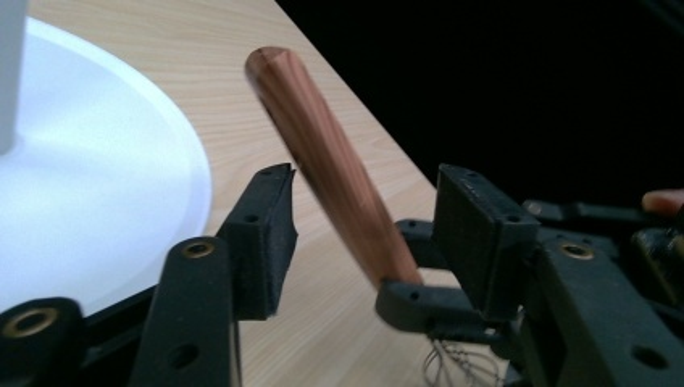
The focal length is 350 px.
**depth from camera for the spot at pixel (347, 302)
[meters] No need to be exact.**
roughly 0.25 meters

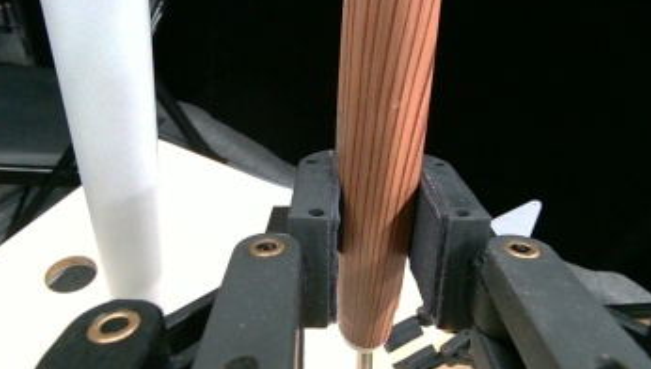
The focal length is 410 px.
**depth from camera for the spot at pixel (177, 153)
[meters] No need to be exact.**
roughly 0.64 meters

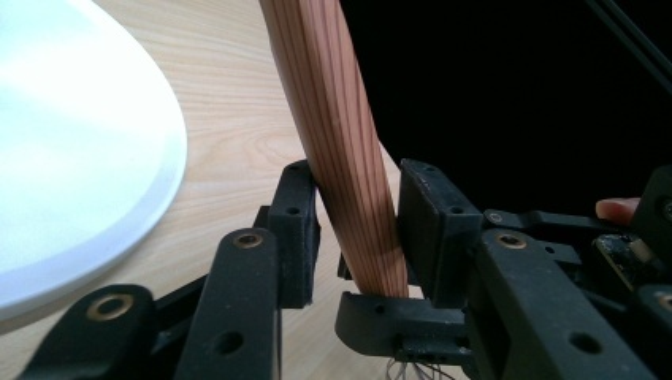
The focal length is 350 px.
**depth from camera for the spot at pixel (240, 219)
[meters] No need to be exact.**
roughly 0.22 meters

